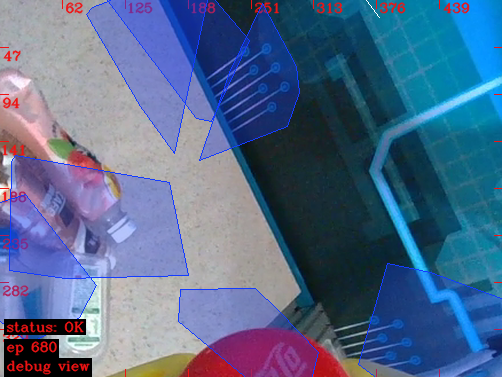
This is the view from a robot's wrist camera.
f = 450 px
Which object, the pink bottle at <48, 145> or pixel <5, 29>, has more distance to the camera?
Pixel <5, 29>
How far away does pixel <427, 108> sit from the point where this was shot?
679 mm
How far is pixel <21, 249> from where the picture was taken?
446 mm
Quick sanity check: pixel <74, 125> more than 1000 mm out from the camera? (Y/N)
N
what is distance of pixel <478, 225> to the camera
676 mm
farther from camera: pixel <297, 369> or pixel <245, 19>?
Pixel <245, 19>
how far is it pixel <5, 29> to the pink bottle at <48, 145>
195 mm
